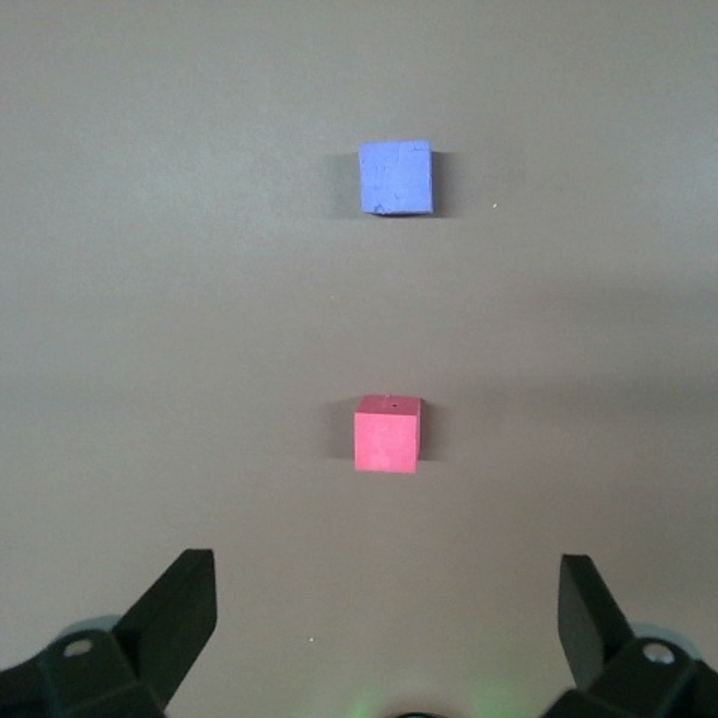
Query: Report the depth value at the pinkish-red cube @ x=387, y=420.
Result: around 0.56 m
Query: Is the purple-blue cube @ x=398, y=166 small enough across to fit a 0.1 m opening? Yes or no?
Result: yes
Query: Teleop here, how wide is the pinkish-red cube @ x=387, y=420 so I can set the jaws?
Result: around 0.06 m
